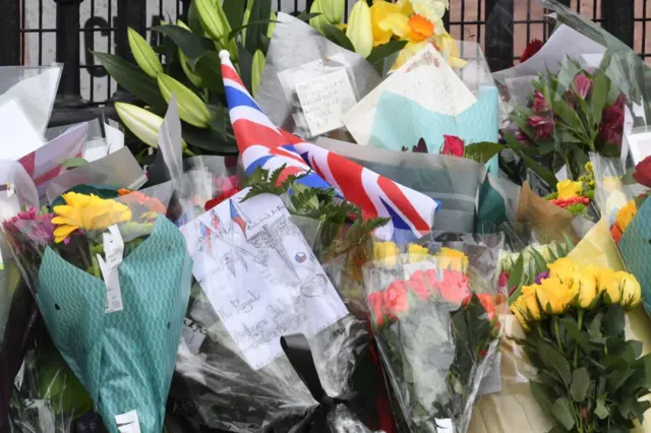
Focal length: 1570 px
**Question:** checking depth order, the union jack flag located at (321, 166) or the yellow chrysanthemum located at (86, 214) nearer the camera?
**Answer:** The yellow chrysanthemum is in front.

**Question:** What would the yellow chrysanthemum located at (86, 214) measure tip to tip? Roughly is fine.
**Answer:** Approximately 11 centimetres.

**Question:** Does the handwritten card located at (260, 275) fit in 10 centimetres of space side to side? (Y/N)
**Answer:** N

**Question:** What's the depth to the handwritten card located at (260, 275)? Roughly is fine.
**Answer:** Roughly 236 centimetres from the viewpoint.

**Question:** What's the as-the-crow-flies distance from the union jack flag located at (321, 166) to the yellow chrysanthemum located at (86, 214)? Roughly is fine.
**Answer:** approx 54 centimetres

